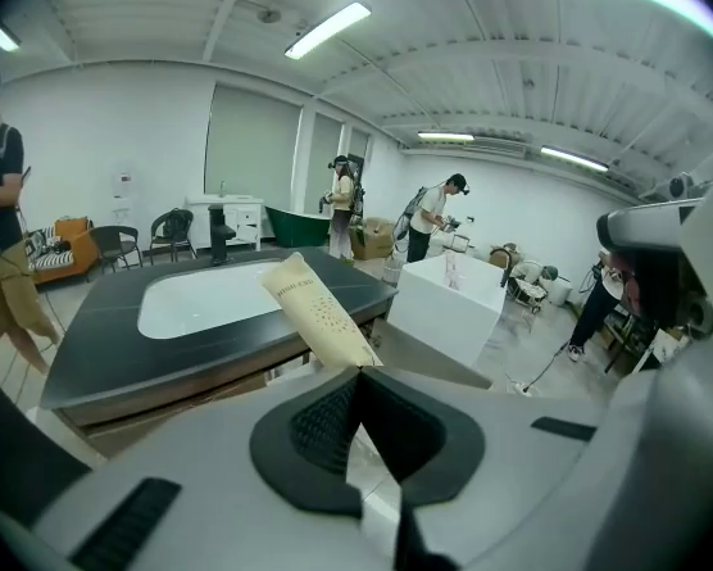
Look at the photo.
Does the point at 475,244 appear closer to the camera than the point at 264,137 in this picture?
no
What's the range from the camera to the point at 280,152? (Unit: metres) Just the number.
2.84
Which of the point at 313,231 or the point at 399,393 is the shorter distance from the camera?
point at 399,393
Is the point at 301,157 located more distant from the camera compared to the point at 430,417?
yes
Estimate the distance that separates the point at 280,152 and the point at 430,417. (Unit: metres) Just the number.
3.92
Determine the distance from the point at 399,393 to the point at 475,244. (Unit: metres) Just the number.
5.23
